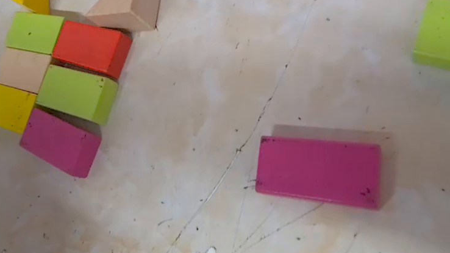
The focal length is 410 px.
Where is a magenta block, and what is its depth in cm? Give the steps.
Position in the image: (305, 167)
Opposite edges: (258, 165), (380, 177)
Size in the image = √((380 − 258)² + (177 − 165)²) = 123 px
Actual size ≈ 5.9 cm
Distance from the camera = focal length × actual size ÷ size in the image = 410 × 5.9 ÷ 123 = 19.7 cm
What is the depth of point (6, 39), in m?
0.35
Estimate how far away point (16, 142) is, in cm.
32.6
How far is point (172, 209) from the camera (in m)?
0.25
